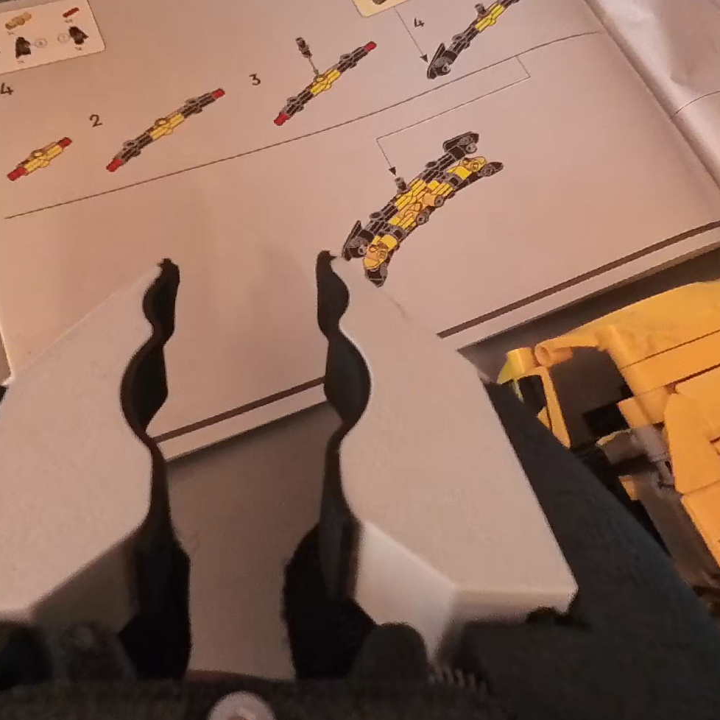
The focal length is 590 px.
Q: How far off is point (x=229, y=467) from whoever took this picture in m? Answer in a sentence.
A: The depth at point (x=229, y=467) is 0.184m.
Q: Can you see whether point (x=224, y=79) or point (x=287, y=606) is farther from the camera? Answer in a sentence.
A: Comparing how far point (x=224, y=79) and point (x=287, y=606) are from the camera, the farther is point (x=224, y=79).
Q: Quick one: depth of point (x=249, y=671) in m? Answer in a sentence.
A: The picture puts point (x=249, y=671) at a depth of 0.170m.
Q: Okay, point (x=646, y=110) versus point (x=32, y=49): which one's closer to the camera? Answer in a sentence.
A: The nearer to the camera, of point (x=646, y=110) and point (x=32, y=49), is point (x=32, y=49).
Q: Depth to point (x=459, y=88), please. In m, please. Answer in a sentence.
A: Point (x=459, y=88) sits 0.234m from the camera.
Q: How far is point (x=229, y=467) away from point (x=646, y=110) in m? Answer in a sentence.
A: The distance from point (x=229, y=467) to point (x=646, y=110) is 0.210m.
